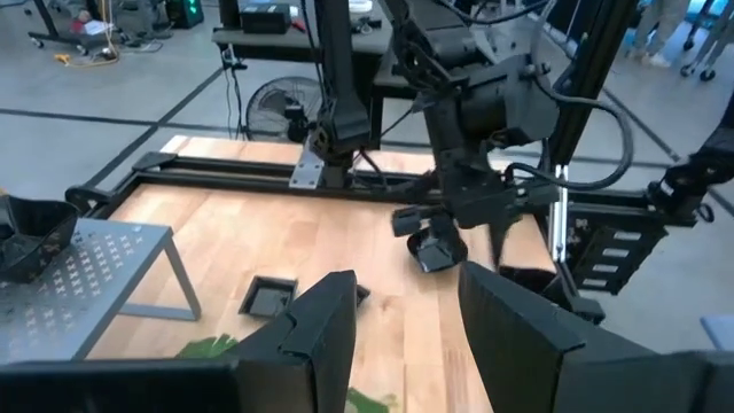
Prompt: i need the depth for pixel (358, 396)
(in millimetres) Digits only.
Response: 345

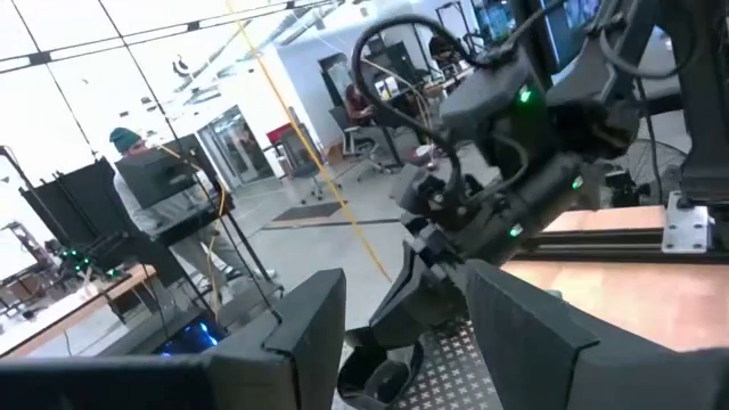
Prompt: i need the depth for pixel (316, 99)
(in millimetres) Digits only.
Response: 5729

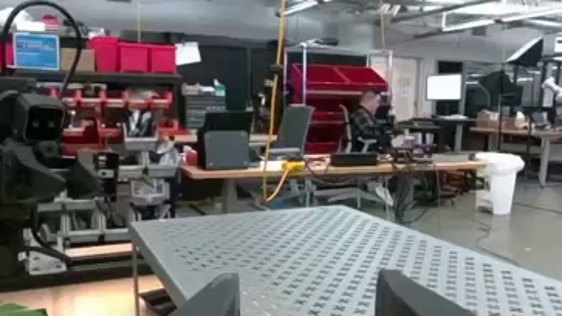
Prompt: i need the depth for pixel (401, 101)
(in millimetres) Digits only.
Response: 5229

